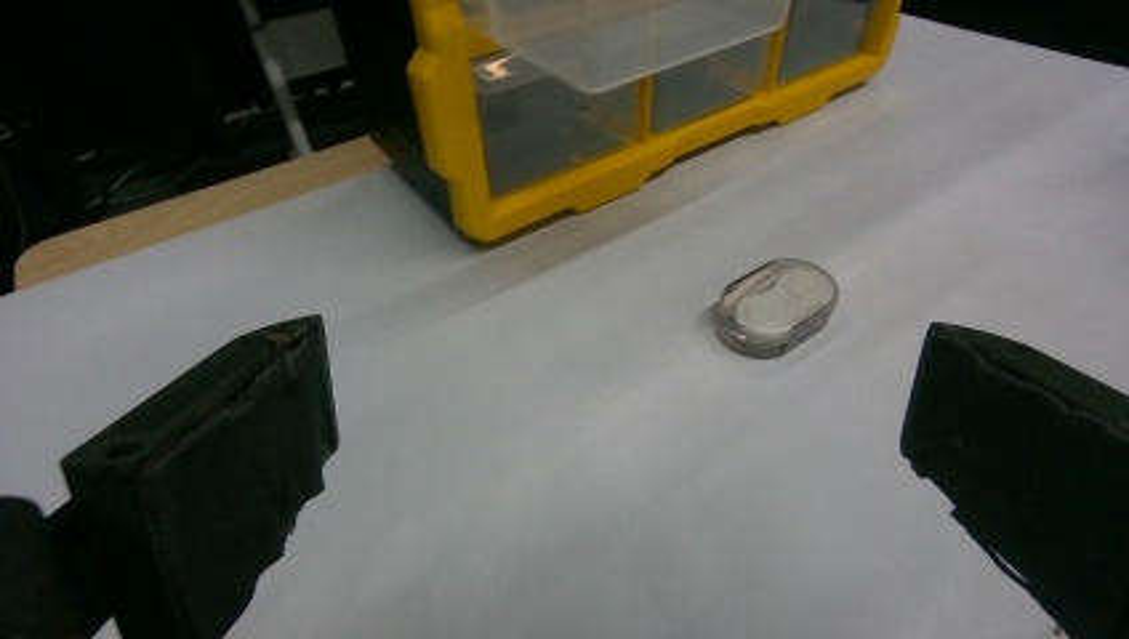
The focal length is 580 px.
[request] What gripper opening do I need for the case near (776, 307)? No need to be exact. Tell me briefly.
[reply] About 4 cm across.
